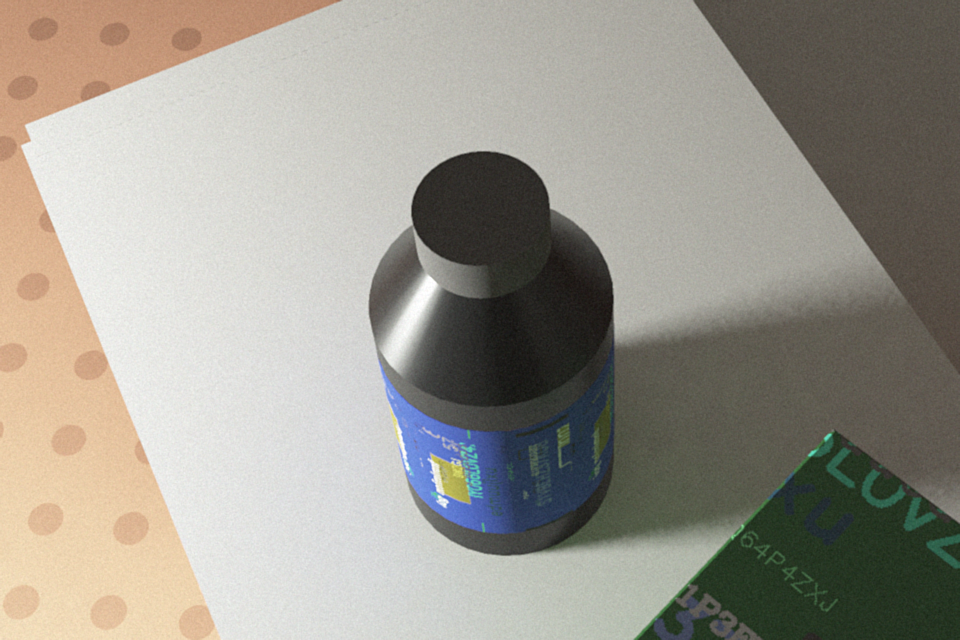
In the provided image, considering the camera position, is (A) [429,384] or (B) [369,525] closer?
(A) [429,384]

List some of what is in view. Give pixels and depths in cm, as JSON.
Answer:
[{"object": "bottle", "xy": [497, 357], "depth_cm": 38.2}]

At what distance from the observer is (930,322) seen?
2.476ft

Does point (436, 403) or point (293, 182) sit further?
point (293, 182)

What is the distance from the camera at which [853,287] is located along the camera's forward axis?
496 mm

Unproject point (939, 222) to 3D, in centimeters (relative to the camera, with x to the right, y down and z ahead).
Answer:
(18.4, -3.9, 69.1)

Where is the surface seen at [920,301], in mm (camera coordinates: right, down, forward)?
(190, -8, 742)

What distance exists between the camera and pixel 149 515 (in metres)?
0.791

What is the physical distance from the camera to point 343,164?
0.530 meters

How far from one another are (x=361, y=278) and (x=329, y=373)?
0.108 ft

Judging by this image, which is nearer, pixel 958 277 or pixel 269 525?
pixel 269 525

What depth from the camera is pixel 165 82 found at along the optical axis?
1.808 ft

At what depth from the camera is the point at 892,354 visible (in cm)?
48.4

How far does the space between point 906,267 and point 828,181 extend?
6.5cm

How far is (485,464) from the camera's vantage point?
413 mm

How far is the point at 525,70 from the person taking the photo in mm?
545

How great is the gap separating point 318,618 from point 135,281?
0.123m

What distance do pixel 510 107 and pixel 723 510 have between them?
15.0 centimetres
